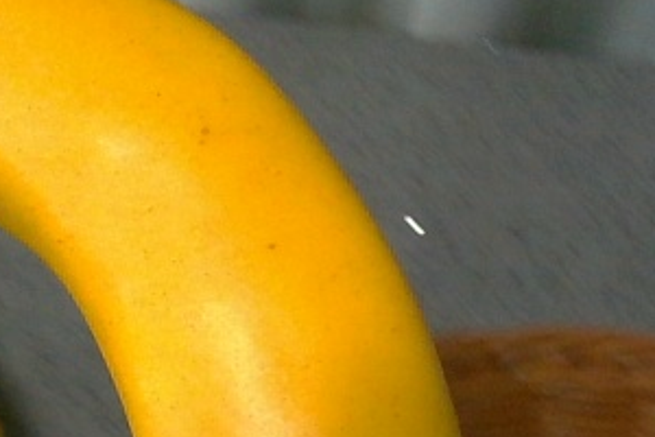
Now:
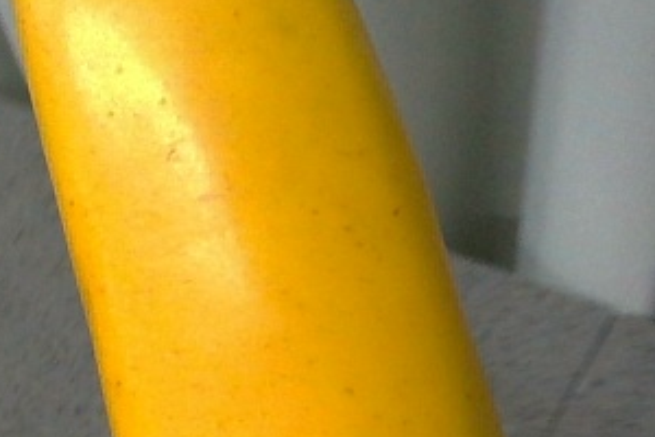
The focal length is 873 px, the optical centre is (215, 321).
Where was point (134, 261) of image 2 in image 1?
moved
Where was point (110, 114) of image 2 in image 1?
moved
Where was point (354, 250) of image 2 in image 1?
moved
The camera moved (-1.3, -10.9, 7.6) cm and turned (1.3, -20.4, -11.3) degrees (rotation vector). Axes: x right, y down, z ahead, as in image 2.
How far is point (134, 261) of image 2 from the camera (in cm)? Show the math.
In image 1: it moved, so can't triangulate
Depth ≈ 7.3 cm
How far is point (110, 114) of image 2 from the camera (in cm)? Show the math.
In image 1: it moved, so can't triangulate
Depth ≈ 7.5 cm
